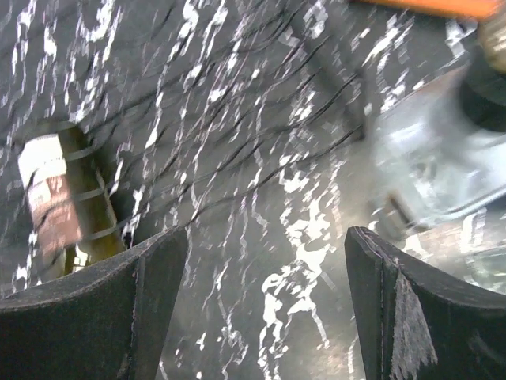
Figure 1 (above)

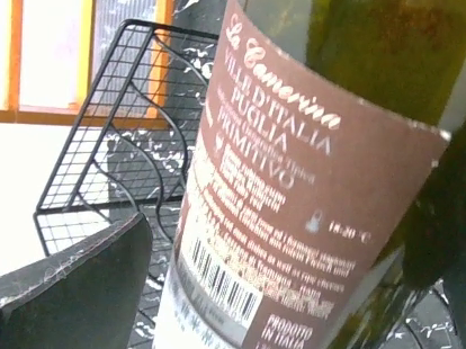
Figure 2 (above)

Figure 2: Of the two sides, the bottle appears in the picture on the right.
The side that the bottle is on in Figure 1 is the left.
